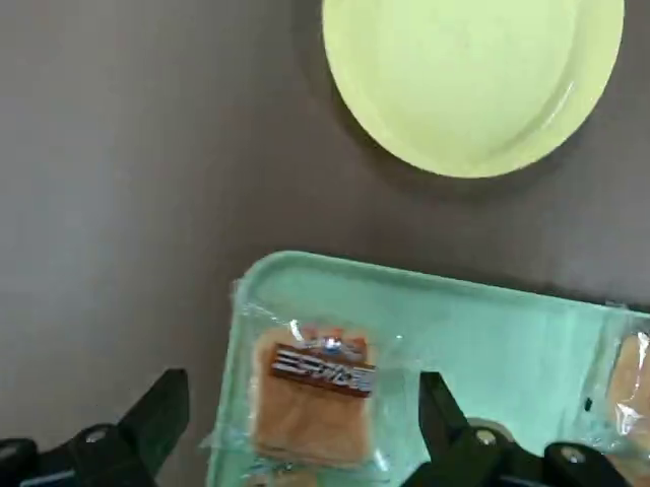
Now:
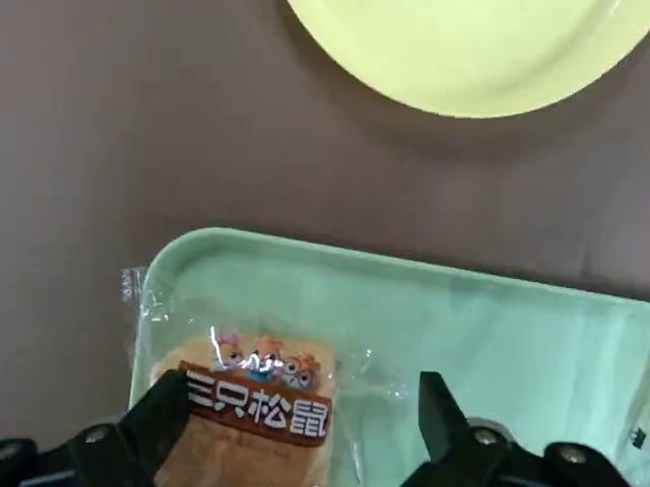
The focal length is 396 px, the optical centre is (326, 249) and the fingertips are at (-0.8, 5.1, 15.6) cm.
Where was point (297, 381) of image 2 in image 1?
[354, 355]
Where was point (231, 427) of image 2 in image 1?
[309, 385]
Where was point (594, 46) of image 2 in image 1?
[551, 127]
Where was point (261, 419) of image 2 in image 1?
[330, 379]
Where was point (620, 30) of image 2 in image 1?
[567, 117]
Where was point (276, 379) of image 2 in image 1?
[340, 354]
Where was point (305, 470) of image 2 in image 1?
[358, 413]
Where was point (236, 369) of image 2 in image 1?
[313, 348]
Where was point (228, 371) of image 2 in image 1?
[308, 349]
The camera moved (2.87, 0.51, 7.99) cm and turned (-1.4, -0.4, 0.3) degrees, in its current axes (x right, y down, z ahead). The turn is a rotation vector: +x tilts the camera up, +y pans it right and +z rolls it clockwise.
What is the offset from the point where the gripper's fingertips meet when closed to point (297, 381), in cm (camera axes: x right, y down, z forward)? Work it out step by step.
Same point in image 1: (354, 355)
Lens distortion: small
Corrected for the turn = (354, 355) rotated by (1.4, 0.4, -0.3) degrees = (357, 345)
Disparity in x = 357 - 297 = 60 px
Pixels from centre = 357 - 326 = 31 px
Depth = (focal length · move right - pixels from centre · move ahead) / disparity = (396 · 2.87 - 31 · 7.99) / 60 = (1136.52 - 247.69) / 60 = 888.83 / 60 = 14.8 cm
Right of the camera = (x - centre x) · depth / focal length = (297 - 326) · 14.8 / 396 = -1.1 cm
Down from the camera = (y - centre y) · depth / focal length = (381 - 249) · 14.8 / 396 = 4.9 cm
Offset = (right, down, depth) - fingertips = (-1.1, 4.9, 14.8) - (-0.8, 5.1, 15.6) = (-0.3, -0.2, -0.8) cm
Between the fingers? yes
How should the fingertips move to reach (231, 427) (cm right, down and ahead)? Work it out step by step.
Same point in image 1: (309, 385)
Lens distortion: small
Corrected for the turn = (309, 385) rotated by (1.4, 0.4, -0.3) degrees = (313, 374)
Disparity in x = 313 - 231 = 82 px
Pixels from centre = 313 - 326 = -13 px
Depth = (focal length · move right - pixels from centre · move ahead) / disparity = (396 · 2.87 - (-13) · 7.99) / 82 = (1136.52 - (-103.87)) / 82 = 1240.39 / 82 = 15.1 cm
Right of the camera = (x - centre x) · depth / focal length = (231 - 326) · 15.1 / 396 = -3.6 cm
Down from the camera = (y - centre y) · depth / focal length = (427 - 249) · 15.1 / 396 = 6.8 cm
Offset = (right, down, depth) - fingertips = (-3.6, 6.8, 15.1) - (-0.8, 5.1, 15.6) = (-2.8, 1.7, -0.5) cm
Between the fingers? maybe
